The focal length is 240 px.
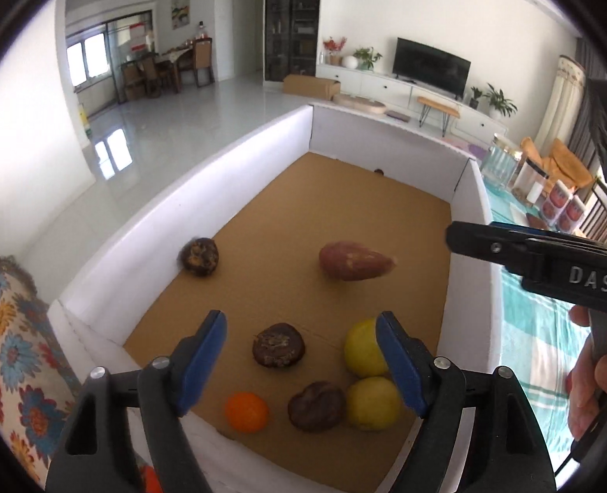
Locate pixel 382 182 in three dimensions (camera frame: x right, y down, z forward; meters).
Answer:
(0.134, -0.109, 0.385)

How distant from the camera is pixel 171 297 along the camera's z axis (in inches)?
8.92

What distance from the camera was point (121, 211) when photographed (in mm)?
1093

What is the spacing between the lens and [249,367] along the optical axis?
0.190 m

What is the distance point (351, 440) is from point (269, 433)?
0.069 m

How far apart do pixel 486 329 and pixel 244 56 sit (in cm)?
477.4

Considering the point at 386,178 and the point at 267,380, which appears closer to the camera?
the point at 267,380

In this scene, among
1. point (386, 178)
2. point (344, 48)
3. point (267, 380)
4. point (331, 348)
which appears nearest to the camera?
point (267, 380)

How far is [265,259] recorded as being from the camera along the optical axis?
10.53 inches

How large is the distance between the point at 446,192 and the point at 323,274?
0.278 meters

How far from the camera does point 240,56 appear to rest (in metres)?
3.156

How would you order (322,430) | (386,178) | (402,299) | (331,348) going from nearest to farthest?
(322,430) → (331,348) → (402,299) → (386,178)

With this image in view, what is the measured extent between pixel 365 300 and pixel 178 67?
4.362m

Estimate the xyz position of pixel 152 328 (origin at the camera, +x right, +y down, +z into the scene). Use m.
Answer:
(-0.154, 0.083, 0.201)

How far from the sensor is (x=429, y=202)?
1.184ft

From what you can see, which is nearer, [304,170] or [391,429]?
[391,429]

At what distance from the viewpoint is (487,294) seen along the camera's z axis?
148 millimetres

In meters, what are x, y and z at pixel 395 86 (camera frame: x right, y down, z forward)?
(1.025, -1.781, 2.104)

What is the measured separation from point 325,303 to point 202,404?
0.154m

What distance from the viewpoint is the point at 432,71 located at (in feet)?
6.059

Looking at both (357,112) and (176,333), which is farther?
(357,112)

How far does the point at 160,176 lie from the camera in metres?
1.323

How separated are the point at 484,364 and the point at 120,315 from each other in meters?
0.304
